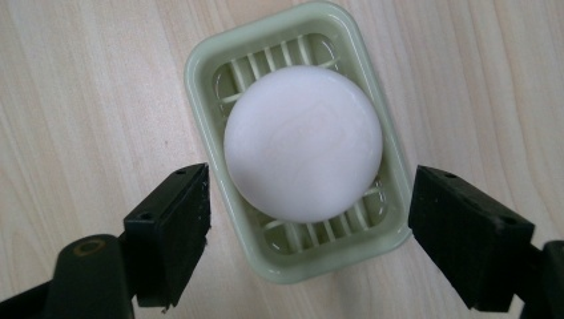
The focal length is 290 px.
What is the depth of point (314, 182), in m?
0.11
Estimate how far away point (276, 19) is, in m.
0.13
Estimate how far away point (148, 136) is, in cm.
16.9
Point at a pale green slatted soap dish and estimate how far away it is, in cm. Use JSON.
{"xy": [200, 73], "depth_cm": 13.3}
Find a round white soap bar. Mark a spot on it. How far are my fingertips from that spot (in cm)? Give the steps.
Where the fingertips would meet: at (304, 176), depth: about 11.2 cm
Round white soap bar: at (303, 142), depth: about 11.1 cm
Ahead = object depth - fingertip depth = 11.1 - 11.2 = -0.1 cm
Right of the fingertips: about 0.0 cm
Down from the fingertips: about -1.3 cm
Distance = sqrt(ahead^2 + right^2 + down^2) = sqrt((-0.1)^2 + 0.0^2 + (-1.3)^2) = 1.3 cm
